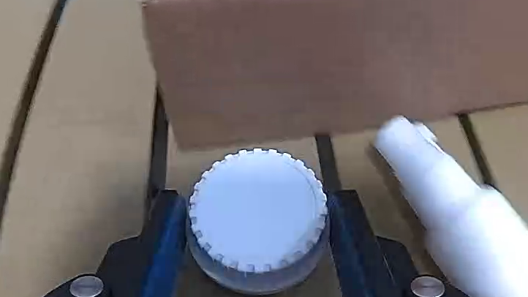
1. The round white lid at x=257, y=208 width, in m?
approx. 0.035 m
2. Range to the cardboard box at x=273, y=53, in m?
approx. 0.120 m
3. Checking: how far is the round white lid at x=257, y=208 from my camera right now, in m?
approx. 0.110 m
